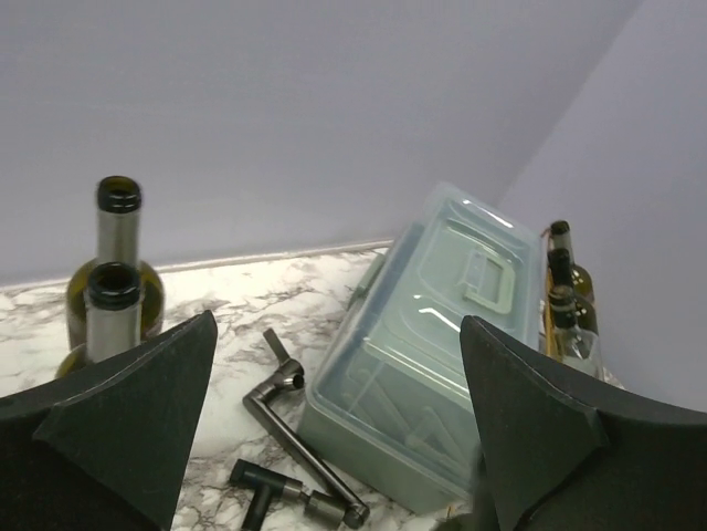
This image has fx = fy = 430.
Which lies at a shorter distance from the camera: the point at x=572, y=418 or the plastic box at x=432, y=332? Return JSON. -> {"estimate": "point at x=572, y=418"}
Which lies at a shorter distance from the camera: the point at x=207, y=208 or the point at x=161, y=355? Return JSON. -> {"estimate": "point at x=161, y=355"}
Which lies at a shorter distance from the camera: the point at x=529, y=412 or the point at x=55, y=257? Return JSON. -> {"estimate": "point at x=529, y=412"}
Which lies at a shorter distance from the camera: the point at x=11, y=158 or the point at x=609, y=429? Return JSON. -> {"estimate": "point at x=609, y=429"}
Checking: how far is the plastic box at x=432, y=332 from the point at x=55, y=257? Give it in centimetres. Return JSON. -> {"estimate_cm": 47.4}
